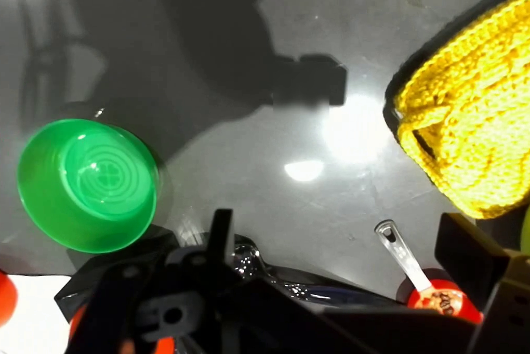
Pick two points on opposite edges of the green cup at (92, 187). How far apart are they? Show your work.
Actual size ≈ 12.1 cm
Opposite edges: (17, 170), (156, 202)
Size in the image = sqrt((156 - 17)^2 + (202 - 170)^2) = 143 px
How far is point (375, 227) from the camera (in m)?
0.370
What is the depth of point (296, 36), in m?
0.318
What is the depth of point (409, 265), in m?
0.367
